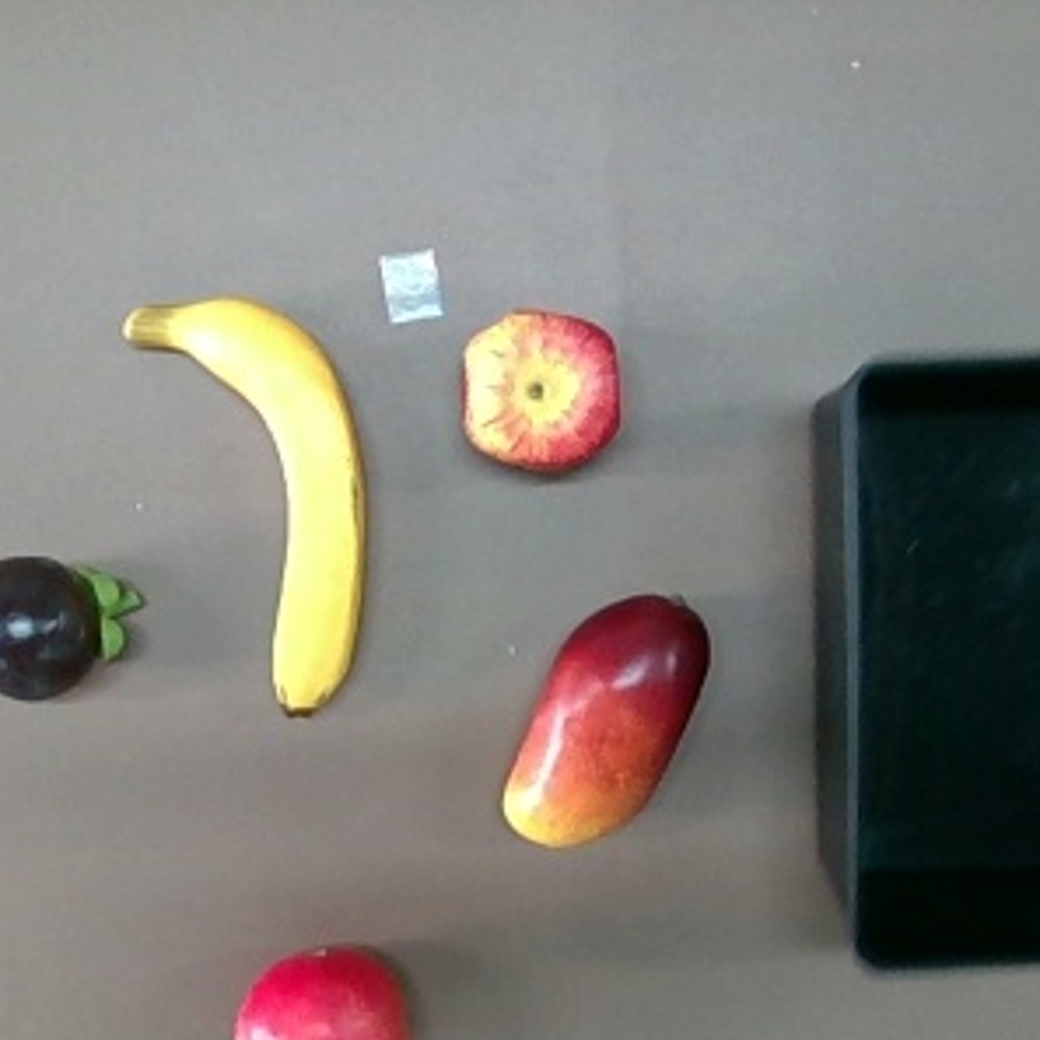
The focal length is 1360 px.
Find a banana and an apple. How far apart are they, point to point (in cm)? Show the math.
Banana: pixel (239, 341), depth ≈ 57.6 cm
Apple: pixel (541, 393), depth ≈ 55.0 cm
Difference across the image ≈ 12.9 cm
Depth difference = 57.6 - 55.0 = 2.6 cm
Straight-line distance = √(difference across the image² + depth difference²) = √(12.9² + 2.6²) = 13.2 cm
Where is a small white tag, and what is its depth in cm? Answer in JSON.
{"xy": [411, 274], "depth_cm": 59.9}
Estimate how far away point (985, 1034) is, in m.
0.641
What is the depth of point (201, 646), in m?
0.619
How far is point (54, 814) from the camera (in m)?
0.629
